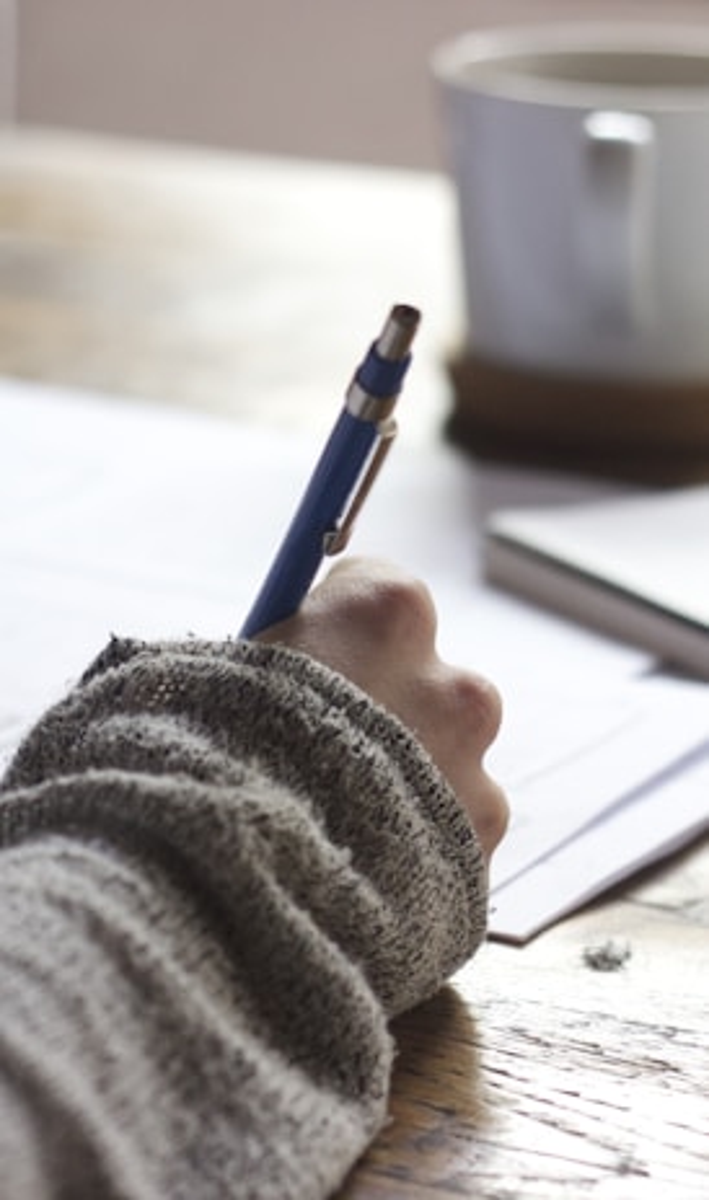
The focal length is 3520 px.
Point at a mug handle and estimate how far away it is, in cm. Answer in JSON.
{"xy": [617, 218], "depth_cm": 115.4}
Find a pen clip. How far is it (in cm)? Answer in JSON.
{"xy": [360, 492], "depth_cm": 79.1}
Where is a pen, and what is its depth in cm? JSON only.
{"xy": [340, 471], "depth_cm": 78.5}
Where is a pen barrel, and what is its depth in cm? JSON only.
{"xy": [314, 521], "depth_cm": 78.9}
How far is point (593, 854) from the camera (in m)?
0.83
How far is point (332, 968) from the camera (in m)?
0.69
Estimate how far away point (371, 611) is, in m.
0.79
